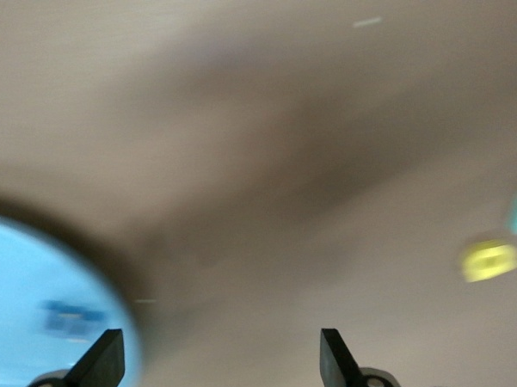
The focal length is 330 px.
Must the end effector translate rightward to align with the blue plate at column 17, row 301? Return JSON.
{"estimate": false}
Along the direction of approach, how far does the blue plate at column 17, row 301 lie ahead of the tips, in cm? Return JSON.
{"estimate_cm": 5.1}
